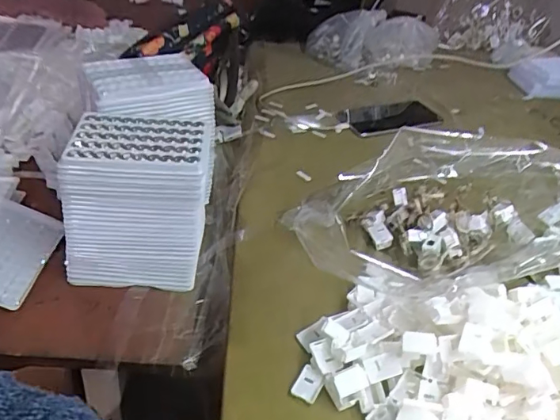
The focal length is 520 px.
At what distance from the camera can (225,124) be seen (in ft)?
2.42

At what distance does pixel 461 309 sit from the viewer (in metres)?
0.40

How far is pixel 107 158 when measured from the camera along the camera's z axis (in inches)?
17.87

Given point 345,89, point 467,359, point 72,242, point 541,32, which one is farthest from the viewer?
point 541,32

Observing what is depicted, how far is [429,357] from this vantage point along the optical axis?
1.271ft

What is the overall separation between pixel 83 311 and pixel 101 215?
10.3cm

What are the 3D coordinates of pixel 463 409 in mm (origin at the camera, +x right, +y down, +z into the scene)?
(127, 138, 357)

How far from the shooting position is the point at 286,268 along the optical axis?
49.7 centimetres

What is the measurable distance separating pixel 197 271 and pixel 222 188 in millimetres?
129

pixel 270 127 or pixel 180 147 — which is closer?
pixel 180 147

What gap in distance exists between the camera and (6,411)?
292 mm

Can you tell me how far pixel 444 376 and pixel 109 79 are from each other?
440mm

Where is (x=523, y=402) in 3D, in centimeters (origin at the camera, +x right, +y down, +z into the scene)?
(16.7, 13.2, 35.4)

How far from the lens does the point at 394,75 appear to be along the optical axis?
92.4 centimetres

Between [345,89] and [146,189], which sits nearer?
[146,189]

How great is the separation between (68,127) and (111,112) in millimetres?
231

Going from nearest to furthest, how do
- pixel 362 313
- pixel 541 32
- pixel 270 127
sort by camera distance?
pixel 362 313 → pixel 270 127 → pixel 541 32

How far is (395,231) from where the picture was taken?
1.855ft

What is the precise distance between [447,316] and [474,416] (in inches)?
2.87

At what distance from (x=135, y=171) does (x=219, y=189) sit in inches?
7.19

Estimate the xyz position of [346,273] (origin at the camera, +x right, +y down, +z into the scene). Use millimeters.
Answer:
(60, 57, 466)

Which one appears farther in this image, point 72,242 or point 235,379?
point 72,242

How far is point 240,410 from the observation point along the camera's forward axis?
38.3cm
